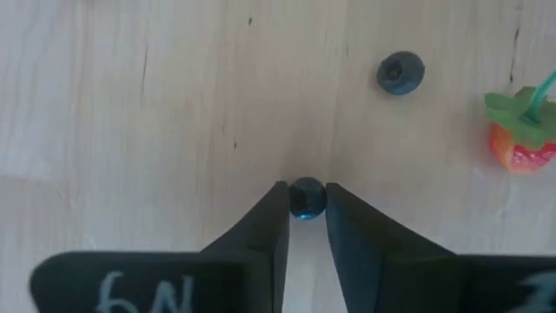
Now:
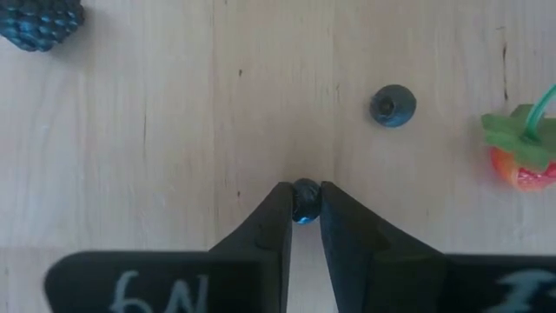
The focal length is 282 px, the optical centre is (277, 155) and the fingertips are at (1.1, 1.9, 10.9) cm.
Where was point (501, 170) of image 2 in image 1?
[496, 148]
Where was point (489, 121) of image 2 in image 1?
[492, 99]
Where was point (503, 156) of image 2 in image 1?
[501, 133]
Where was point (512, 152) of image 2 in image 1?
[511, 130]
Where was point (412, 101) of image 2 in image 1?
[420, 68]
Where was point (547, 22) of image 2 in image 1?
out of view
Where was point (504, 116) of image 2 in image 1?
[507, 96]
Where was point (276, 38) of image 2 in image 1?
out of view
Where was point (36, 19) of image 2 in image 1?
out of view
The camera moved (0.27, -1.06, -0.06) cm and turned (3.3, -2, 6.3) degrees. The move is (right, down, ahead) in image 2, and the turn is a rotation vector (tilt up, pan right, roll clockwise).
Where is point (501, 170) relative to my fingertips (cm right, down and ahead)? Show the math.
In image 1: (496, 148)
Lens distortion: small
With the camera's turn undone = (496, 148) rotated by (-3.3, 2, -6.3) degrees = (510, 139)
Shift in y = 139 - 170 = -31 px
Pixels from centre = 139 - 155 = -16 px
Depth = (focal length × move down - pixels from centre × move ahead) / shift = (282 × (-1.06) - (-16) × (-0.06)) / (-31) = (-298.92 - 0.96) / (-31) = -299.88 / (-31) = 9.7 cm
Right of the camera = (x - centre x) × depth / focal length = (501 - 277) × 9.7 / 282 = 7.7 cm
Down from the camera = (y - centre y) × depth / focal length = (170 - 155) × 9.7 / 282 = 0.5 cm
From the fingertips = (right, down, depth) - fingertips = (7.7, 0.5, 9.7) - (1.1, 1.9, 10.9) = (6.6, -1.4, -1.2) cm
Is that point where the fingertips would close? no
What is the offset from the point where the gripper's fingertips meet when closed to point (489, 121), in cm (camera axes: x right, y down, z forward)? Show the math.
In image 1: (492, 99)
Lens distortion: small
With the camera's turn undone = (492, 99) rotated by (-3.3, 2, -6.3) degrees = (498, 90)
Shift in y = 90 - 121 = -31 px
Pixels from centre = 90 - 155 = -65 px
Depth = (focal length × move down - pixels from centre × move ahead) / shift = (282 × (-1.06) - (-65) × (-0.06)) / (-31) = (-298.92 - 3.9) / (-31) = -302.82 / (-31) = 9.8 cm
Right of the camera ≈ 7.5 cm
Down from the camera ≈ -1.2 cm
From the fingertips = (right, down, depth) - fingertips = (7.5, -1.2, 9.8) - (1.1, 1.9, 10.9) = (6.4, -3.1, -1.1) cm
Is that point where the fingertips would close? no
